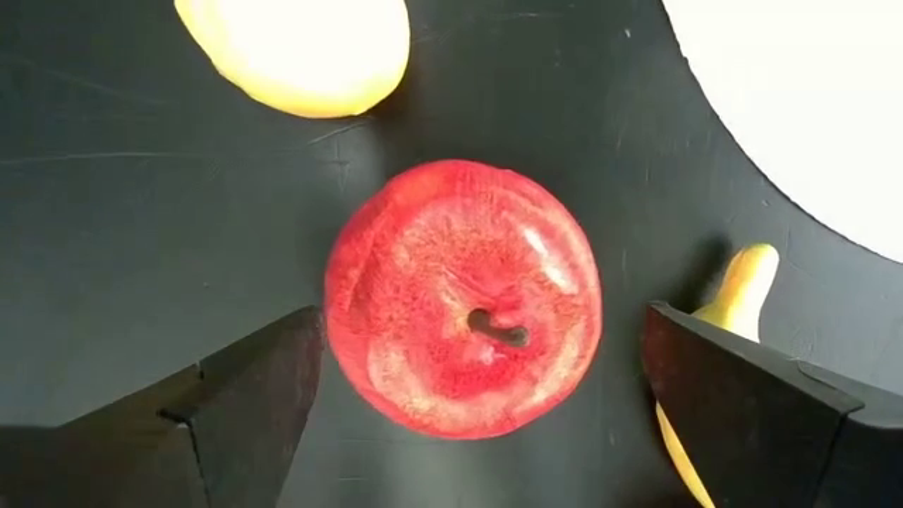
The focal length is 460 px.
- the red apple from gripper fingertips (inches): 0.5
